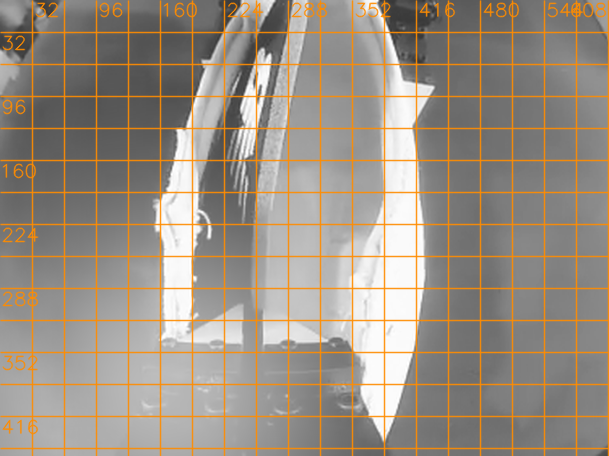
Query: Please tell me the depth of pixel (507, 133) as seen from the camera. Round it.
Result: about 19cm
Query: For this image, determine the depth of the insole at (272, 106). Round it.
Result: about 9cm
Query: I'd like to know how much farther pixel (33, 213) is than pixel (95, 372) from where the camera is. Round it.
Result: about 3cm
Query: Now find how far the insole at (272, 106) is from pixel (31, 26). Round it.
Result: about 143cm
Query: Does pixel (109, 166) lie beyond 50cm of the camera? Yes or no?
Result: no
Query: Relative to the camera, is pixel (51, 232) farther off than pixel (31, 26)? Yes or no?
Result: no
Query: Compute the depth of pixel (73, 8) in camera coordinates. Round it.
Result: about 27cm
